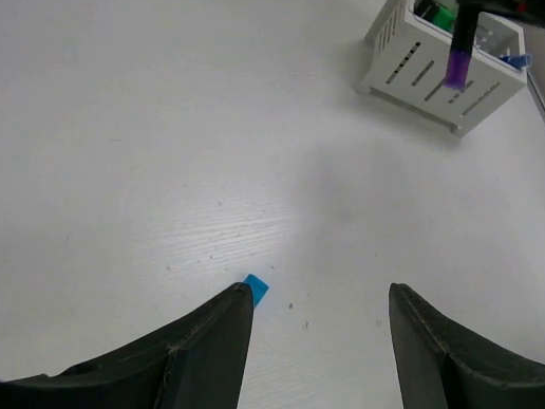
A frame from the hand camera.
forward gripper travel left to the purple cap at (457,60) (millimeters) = 317
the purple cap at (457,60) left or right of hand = right
